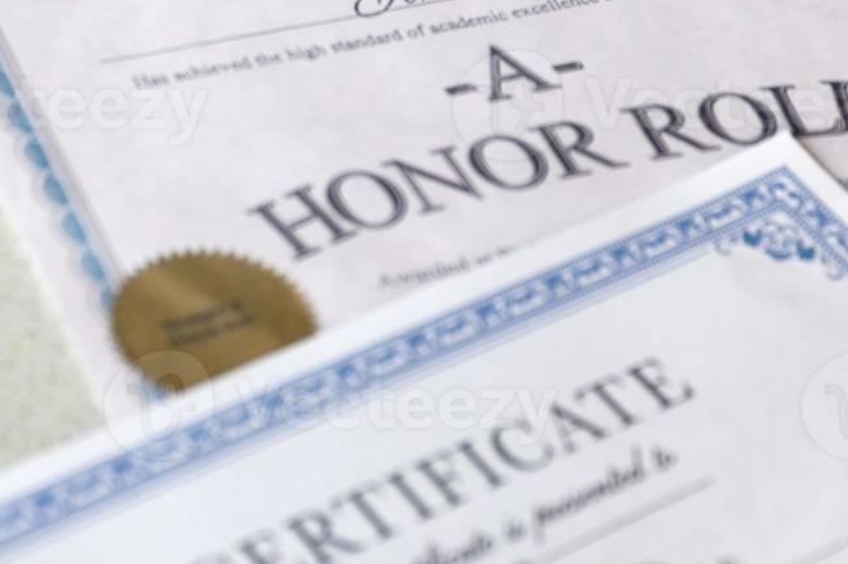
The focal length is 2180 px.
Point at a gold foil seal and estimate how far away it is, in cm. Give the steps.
Location: (205, 316)
Endpoints: (110, 328), (307, 304)
Apparent size = √((307 - 110)² + (328 - 304)²) = 198 px
True size ≈ 4.6 cm
Distance = focal length · true size / apparent size = 2180 · 4.6 / 198 = 50.6 cm
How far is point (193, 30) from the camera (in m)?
0.553
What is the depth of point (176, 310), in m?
0.512
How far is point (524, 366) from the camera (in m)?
0.507
